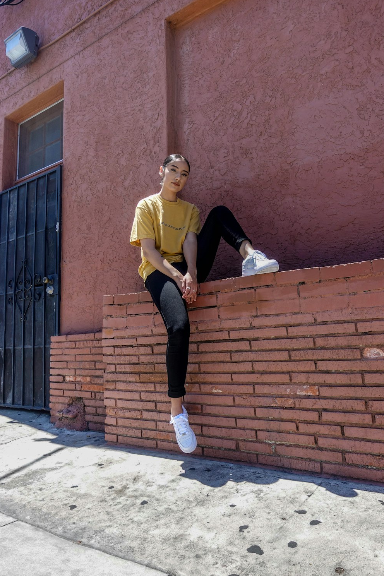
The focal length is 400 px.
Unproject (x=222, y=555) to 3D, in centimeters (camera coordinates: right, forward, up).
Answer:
(10, 138, -91)

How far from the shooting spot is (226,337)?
91.7 inches

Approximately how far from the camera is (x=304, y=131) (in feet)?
8.96

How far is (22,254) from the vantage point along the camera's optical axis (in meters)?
4.49

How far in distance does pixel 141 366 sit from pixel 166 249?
0.79 m

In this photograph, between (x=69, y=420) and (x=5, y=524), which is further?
(x=69, y=420)

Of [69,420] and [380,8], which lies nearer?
[380,8]

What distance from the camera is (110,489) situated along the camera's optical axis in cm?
201

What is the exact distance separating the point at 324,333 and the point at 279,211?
1072 mm

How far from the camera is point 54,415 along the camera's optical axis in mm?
3638

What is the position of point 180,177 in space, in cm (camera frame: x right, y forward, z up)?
(-8, 273, 75)

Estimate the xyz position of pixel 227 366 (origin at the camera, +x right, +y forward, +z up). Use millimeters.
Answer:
(200, 2305, -449)

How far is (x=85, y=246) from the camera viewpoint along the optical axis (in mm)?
3794

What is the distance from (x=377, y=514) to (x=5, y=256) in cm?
442

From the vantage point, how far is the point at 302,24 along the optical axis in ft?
9.28

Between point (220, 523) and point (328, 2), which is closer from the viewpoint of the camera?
point (220, 523)

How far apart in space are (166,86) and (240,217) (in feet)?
4.48

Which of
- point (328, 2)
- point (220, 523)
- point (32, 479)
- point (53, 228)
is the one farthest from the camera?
point (53, 228)

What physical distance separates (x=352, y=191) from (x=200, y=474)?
6.18 feet

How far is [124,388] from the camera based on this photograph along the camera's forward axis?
9.08 feet

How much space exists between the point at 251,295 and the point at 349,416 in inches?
30.7

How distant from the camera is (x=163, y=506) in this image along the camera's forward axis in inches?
69.7

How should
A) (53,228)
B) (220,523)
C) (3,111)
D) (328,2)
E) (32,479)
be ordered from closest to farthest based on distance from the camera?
1. (220,523)
2. (32,479)
3. (328,2)
4. (53,228)
5. (3,111)
